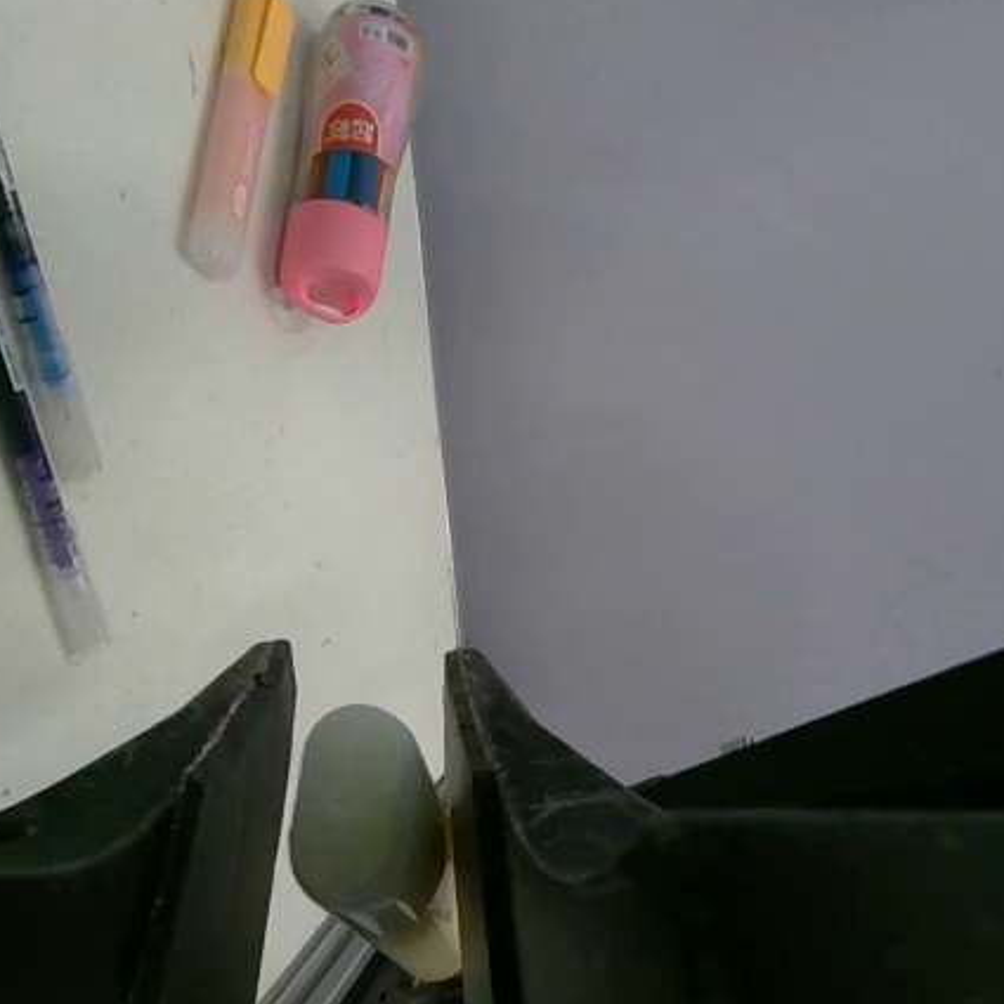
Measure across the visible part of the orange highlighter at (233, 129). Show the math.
Physical size ≈ 2.2 cm
Endpoints: (207, 124), (264, 137)
Size in the image = √((264 − 207)² + (137 − 124)²) = 58 px
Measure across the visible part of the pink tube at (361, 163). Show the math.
Physical size ≈ 4.0 cm
Endpoints: (302, 152), (397, 171)
Size in the image = √((397 − 302)² + (171 − 152)²) = 97 px
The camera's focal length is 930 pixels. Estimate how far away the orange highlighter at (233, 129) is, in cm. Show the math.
Distance from the camera = focal length × physical size ÷ size in the image = 930 × 2.2 ÷ 58 = 35.3 cm
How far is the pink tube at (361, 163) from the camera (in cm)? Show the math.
Distance from the camera = focal length × physical size ÷ size in the image = 930 × 4.0 ÷ 97 = 38.4 cm
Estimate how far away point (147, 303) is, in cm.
32.0
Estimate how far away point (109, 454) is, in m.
0.306
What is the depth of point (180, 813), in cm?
8.1
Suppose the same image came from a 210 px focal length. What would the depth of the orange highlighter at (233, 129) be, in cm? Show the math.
Distance from the camera = focal length × physical size ÷ size in the image = 210 × 2.2 ÷ 58 = 8.0 cm
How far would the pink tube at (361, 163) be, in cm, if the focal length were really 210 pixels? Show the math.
Distance from the camera = focal length × physical size ÷ size in the image = 210 × 4.0 ÷ 97 = 8.7 cm
